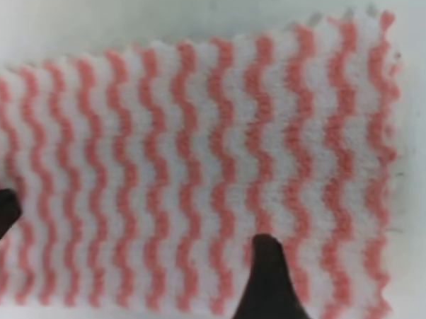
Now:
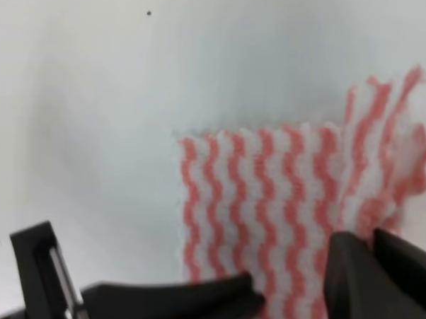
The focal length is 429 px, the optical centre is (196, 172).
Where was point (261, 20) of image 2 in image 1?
out of view
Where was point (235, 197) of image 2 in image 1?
[10, 151]
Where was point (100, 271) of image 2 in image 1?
out of view
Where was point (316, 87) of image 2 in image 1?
[63, 14]
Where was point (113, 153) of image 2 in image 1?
out of view
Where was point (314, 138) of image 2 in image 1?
[72, 71]
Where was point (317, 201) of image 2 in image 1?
[87, 137]
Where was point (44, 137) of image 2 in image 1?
out of view
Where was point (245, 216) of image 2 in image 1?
[24, 168]
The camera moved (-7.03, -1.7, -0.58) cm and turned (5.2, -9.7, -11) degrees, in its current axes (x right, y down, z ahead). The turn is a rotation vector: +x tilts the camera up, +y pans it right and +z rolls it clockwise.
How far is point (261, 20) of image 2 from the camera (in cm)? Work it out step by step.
Match in image 1: out of view, so can't triangulate
Estimated depth ≈ 22.4 cm
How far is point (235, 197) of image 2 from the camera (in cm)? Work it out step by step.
Match in image 1: (10, 151)
Lens distortion: small
Corrected for the turn = (10, 151) rotated by (-5.2, 9.7, 11) degrees = (94, 164)
Shift in x = 94 − 235 = -141 px
Pixels from centre = 94 − 196 = -102 px
Depth = (focal length × move right − pixels from centre × move ahead) / shift = (429 × (-7.03) − (-102) × (-0.58)) / (-141) = (-3015.87 − 59.16) / (-141) = -3075.03 / (-141) = 21.8 cm
